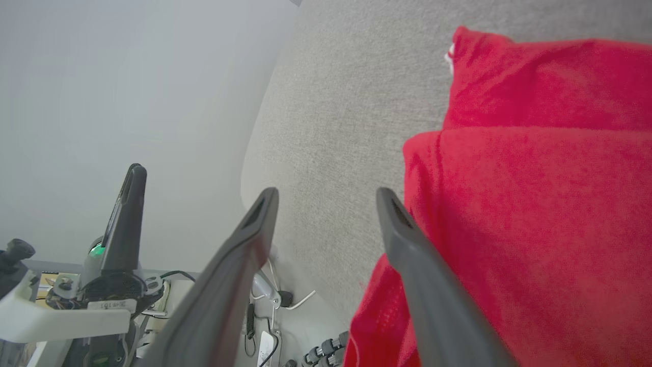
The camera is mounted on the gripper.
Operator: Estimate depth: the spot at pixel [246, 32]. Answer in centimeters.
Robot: It's 84.3 centimeters away.
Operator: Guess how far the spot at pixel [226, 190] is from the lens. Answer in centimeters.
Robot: The spot at pixel [226, 190] sits about 87.3 centimeters away.
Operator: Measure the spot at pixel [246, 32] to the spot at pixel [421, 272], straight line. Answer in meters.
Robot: It comes to 0.978 meters.
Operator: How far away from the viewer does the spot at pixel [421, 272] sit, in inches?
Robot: It's about 2.9 inches away.
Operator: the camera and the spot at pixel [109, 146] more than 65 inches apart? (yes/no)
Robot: No
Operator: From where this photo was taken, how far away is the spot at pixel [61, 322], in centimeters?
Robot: Approximately 15.2 centimeters.
